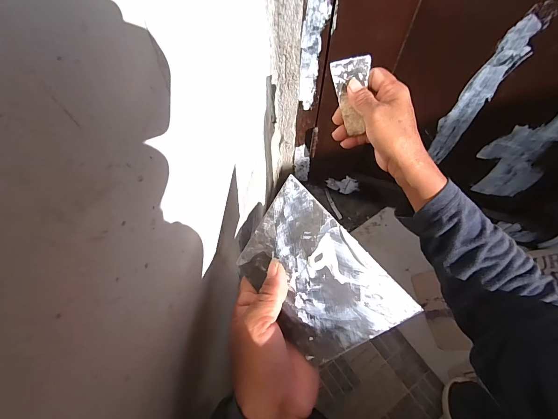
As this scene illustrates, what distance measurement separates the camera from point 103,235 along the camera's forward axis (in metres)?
0.136

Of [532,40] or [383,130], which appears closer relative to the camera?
[383,130]

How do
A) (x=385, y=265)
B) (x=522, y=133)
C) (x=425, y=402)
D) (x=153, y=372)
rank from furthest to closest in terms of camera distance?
(x=385, y=265) > (x=425, y=402) > (x=522, y=133) > (x=153, y=372)

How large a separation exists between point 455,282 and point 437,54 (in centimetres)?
33.8

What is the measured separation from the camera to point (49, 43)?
9.3cm

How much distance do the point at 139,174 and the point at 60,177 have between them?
0.050m

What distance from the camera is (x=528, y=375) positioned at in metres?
0.297

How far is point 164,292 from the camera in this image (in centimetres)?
21.2

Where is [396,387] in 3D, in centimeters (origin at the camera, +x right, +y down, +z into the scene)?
(25.0, 38.0, 65.1)

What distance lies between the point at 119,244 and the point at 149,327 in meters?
0.077

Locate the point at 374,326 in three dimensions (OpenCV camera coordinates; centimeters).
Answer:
(7.3, 8.9, 23.2)

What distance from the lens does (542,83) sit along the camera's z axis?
43.2 centimetres

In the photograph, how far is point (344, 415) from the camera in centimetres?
63.1

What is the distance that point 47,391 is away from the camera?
11.8 centimetres

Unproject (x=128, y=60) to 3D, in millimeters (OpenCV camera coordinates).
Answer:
(-66, -65, 134)

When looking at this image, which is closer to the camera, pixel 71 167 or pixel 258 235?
pixel 71 167

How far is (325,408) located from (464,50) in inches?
27.45

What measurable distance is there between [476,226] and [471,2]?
0.297 meters

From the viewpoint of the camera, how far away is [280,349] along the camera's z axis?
0.232 metres

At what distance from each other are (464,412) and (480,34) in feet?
2.114

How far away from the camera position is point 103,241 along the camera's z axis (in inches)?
5.36

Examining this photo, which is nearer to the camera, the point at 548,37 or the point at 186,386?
the point at 186,386

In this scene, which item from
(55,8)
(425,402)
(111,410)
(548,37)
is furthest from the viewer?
(425,402)
